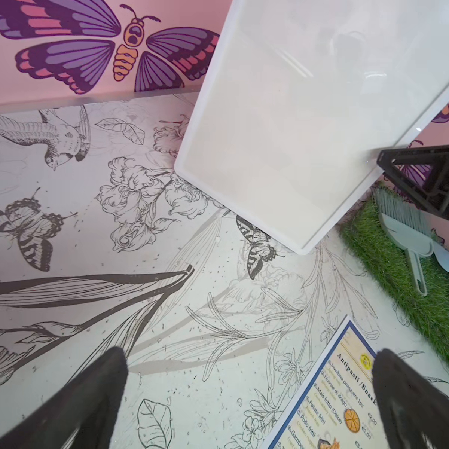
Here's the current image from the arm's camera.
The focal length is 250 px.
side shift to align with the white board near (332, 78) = right by 3 in
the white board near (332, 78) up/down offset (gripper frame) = up by 4 in
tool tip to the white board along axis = 9 in
